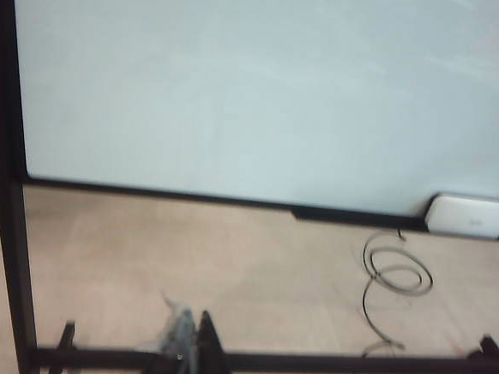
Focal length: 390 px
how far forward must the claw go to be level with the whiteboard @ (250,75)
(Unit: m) 0.423 m
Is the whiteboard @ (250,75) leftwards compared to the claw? No
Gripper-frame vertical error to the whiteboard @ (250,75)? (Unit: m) Down 0.055 m
